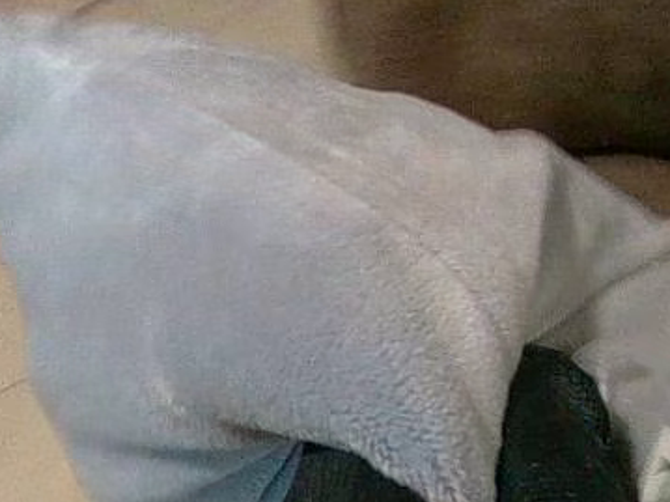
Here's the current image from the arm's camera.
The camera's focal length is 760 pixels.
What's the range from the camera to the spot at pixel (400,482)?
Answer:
About 6.1 centimeters
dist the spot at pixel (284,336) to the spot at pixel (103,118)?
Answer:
About 7.2 centimeters
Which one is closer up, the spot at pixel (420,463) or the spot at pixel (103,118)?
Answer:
The spot at pixel (420,463)
